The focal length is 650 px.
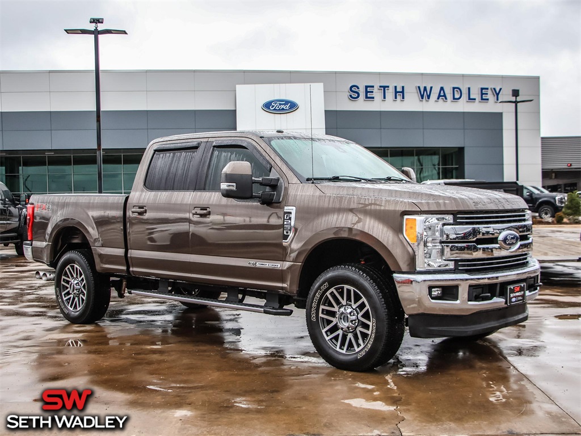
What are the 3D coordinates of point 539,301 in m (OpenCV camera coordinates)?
(3.42, 1.14, 8.91)

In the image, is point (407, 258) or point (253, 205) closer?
point (407, 258)

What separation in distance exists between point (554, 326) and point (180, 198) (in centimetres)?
432

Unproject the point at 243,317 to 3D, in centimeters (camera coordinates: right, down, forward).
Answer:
(-59, 124, 806)

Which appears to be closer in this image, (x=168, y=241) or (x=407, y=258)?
(x=407, y=258)

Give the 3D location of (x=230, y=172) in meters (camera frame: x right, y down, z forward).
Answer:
(-0.54, -0.41, 5.82)

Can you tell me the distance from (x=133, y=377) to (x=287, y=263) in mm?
1634

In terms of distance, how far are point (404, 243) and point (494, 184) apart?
10.1 meters

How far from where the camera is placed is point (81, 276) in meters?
7.73

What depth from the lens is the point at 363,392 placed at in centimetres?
486

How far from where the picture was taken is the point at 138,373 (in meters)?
5.47

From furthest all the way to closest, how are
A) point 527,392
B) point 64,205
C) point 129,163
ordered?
point 129,163 → point 64,205 → point 527,392

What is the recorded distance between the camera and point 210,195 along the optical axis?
257 inches

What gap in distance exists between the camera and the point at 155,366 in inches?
225

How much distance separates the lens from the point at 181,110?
38.1m

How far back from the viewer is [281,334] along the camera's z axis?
23.1 feet

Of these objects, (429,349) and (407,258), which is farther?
(429,349)

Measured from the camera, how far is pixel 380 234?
5.23m

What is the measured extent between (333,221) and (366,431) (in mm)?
1982

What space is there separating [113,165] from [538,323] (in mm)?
35384

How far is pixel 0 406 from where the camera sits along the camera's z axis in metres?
4.61

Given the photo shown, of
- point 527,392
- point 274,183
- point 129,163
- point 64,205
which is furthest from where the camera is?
point 129,163

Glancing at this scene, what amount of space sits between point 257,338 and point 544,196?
91.5ft
